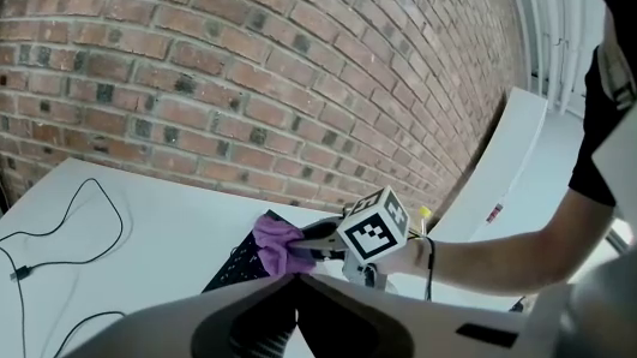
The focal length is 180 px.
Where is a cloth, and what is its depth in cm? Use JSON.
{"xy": [271, 236], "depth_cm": 32.0}
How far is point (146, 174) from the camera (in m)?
0.369
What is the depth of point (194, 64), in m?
0.296
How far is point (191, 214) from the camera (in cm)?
34.5
